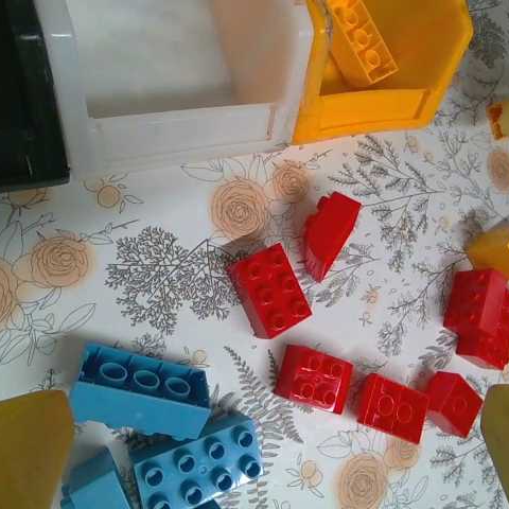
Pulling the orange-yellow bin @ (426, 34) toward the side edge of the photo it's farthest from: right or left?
Left
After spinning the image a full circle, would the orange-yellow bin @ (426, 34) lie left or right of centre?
Right
